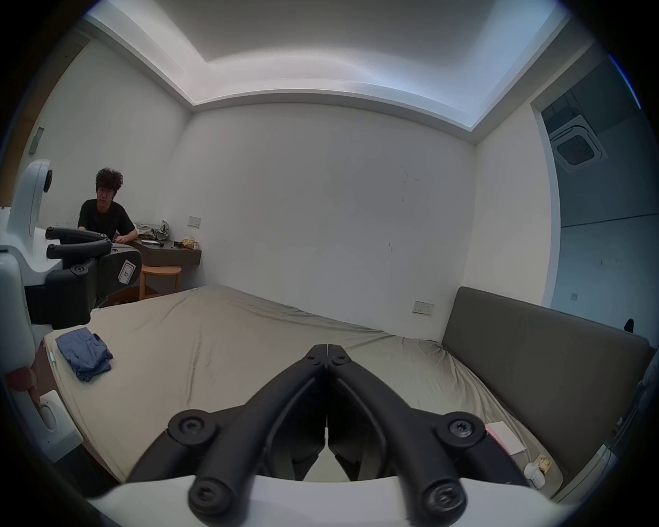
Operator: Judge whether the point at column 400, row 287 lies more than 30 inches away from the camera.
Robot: Yes.
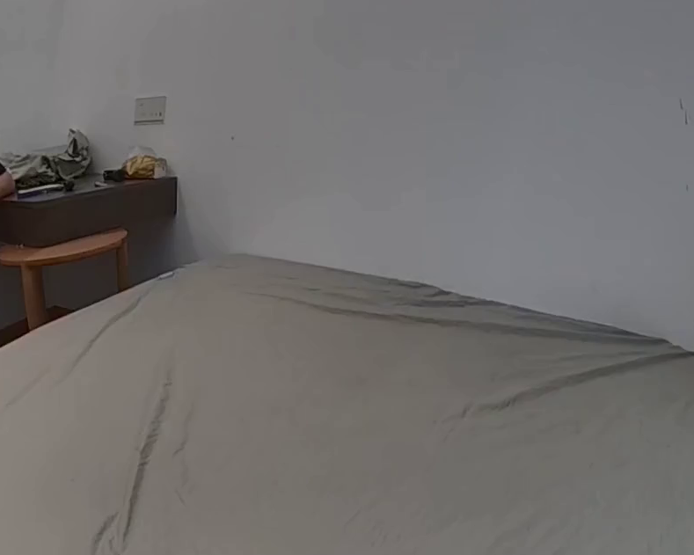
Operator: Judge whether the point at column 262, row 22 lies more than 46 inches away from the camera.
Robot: Yes.
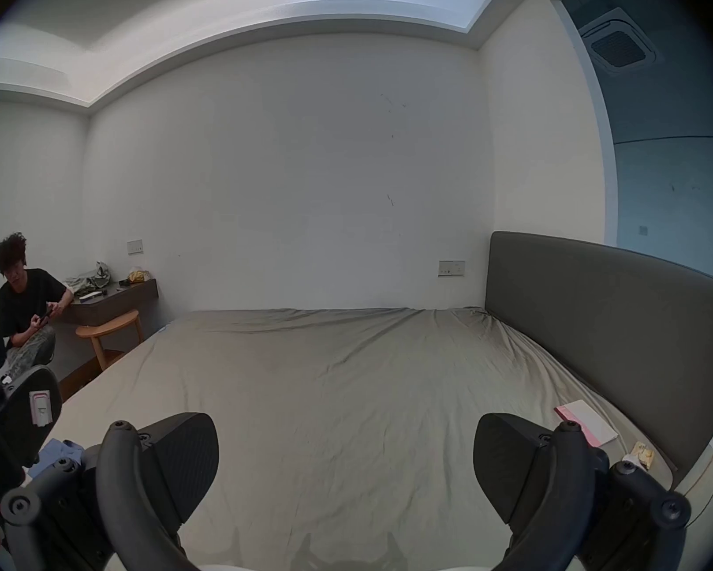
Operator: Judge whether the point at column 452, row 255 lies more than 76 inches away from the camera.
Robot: No.
